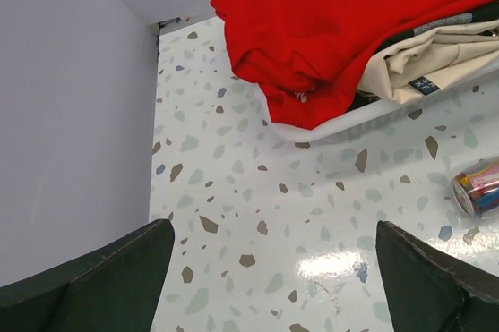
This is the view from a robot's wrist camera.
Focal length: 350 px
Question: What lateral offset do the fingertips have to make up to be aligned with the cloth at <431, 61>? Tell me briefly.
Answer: 11.5 centimeters right, approximately.

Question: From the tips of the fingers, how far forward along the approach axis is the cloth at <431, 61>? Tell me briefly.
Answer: About 15.6 centimeters along the axis.

